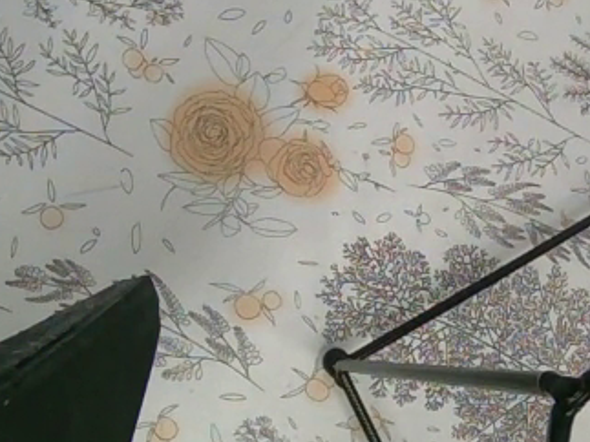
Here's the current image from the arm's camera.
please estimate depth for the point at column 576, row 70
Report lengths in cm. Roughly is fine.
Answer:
40 cm
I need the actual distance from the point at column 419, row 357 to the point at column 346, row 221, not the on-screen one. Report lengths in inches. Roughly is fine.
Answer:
3 in
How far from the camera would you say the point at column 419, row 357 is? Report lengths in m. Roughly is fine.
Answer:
0.36 m
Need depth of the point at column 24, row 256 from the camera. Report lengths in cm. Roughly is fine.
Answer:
33 cm
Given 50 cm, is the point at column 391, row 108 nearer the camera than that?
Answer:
Yes
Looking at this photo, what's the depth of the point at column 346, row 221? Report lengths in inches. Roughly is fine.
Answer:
14 in
